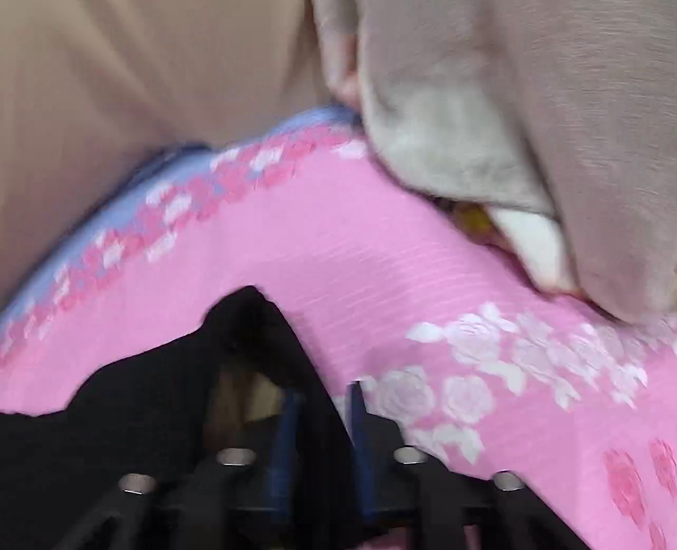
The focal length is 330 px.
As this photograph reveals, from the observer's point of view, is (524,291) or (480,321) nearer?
(480,321)

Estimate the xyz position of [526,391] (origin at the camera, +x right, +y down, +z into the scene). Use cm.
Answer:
(7.5, 4.3, 10.8)

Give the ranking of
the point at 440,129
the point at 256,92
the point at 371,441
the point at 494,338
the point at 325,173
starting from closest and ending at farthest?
the point at 371,441
the point at 494,338
the point at 440,129
the point at 325,173
the point at 256,92

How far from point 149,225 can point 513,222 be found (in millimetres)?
325

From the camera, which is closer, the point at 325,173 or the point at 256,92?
the point at 325,173

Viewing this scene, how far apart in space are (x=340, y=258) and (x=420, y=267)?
45mm

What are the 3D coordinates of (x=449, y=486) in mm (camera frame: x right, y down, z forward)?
(28, 51, 65)

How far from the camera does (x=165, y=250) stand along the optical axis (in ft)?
0.834

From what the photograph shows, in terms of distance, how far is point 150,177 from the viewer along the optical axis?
374 mm

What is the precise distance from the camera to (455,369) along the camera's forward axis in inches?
4.83

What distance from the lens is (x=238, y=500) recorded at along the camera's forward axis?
0.199ft

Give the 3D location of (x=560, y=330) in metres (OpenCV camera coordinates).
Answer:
(0.125, 0.027, 0.151)

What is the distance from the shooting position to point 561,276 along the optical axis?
0.161 metres

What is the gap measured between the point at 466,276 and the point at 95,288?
0.325 metres

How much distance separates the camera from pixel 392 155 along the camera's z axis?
210mm

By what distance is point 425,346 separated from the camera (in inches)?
5.27

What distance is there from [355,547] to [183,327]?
157mm

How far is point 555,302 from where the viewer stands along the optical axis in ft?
0.542

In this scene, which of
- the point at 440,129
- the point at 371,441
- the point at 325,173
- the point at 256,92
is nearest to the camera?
the point at 371,441

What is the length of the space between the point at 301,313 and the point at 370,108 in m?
0.158

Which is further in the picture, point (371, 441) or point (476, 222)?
point (476, 222)

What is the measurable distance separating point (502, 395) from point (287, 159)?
0.251 metres

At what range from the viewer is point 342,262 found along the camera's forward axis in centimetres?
18.1
